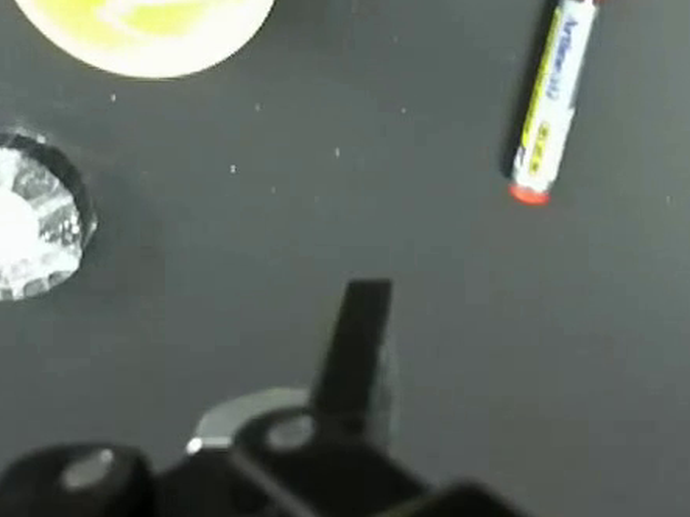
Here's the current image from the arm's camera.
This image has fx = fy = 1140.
Distance of the surface at (x=69, y=436) from the lens?
[1] 574 mm
[2] 888 mm
=> [1]
Estimate the camera's range to the surface at (x=595, y=316).
[1] 296 mm
[2] 531 mm
=> [2]
the surface at (x=617, y=404) vs the surface at (x=249, y=72), which is further away
[1] the surface at (x=617, y=404)
[2] the surface at (x=249, y=72)
=> [1]
Find the distance between the surface at (x=460, y=126) and the camera.
[1] 485 mm
[2] 852 mm
=> [1]
I need to know if the surface at (x=33, y=44) is closer than 1000 mm to the camera.
[1] Yes
[2] No
=> [1]
Camera-to-surface at (x=438, y=204) range?
[1] 242 mm
[2] 504 mm
[3] 116 mm
=> [2]
what's the real distance the surface at (x=69, y=436) to the surface at (x=617, y=404)
[1] 265 mm
[2] 166 mm
=> [1]
